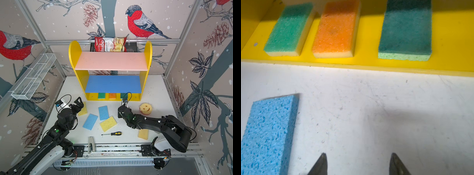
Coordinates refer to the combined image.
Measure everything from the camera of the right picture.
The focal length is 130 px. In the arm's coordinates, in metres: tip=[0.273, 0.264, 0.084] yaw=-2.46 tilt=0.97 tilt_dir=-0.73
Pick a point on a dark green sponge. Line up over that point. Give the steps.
Dark green sponge: at (405, 24)
Where the gripper would land: (371, 159)
Error right in the picture ≈ 0.064 m
Error up in the picture ≈ 0.163 m
Picture right, in the arm's axes = (cos(yaw), sin(yaw)) = (cos(-2.46), sin(-2.46)) = (-0.777, -0.630)
Picture up, in the arm's axes = (-sin(yaw), cos(yaw)) = (0.630, -0.777)
Move = error right × picture right + error up × picture up = 0.064 × (-0.777, -0.630) + 0.163 × (0.630, -0.777) = (0.053, -0.167) m
New position = tip + move = (0.273, 0.264) + (0.053, -0.167) = (0.326, 0.097) m
Length of the move = √(0.053² + (-0.167)²) = 0.175 m
Lined up before the move (within 0.02 m)? 0.175 ≥ 0.02, so no
